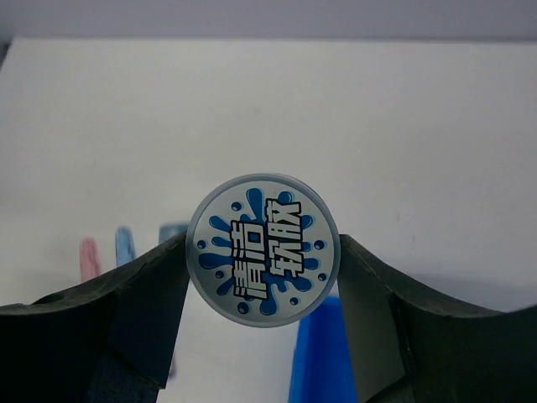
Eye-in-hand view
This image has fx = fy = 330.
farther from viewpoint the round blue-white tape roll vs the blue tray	the blue tray
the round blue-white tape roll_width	6.2 centimetres
